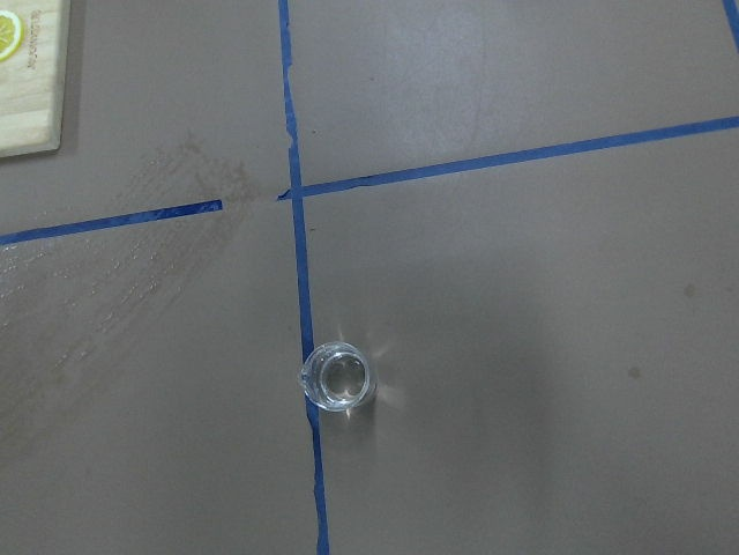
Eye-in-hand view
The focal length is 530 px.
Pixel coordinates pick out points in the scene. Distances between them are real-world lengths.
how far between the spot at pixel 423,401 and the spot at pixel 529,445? Around 8.7 cm, point to point.
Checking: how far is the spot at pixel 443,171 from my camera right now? Estimated at 46.8 cm.
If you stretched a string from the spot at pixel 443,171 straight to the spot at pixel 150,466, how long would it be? About 35.4 cm, straight-line.
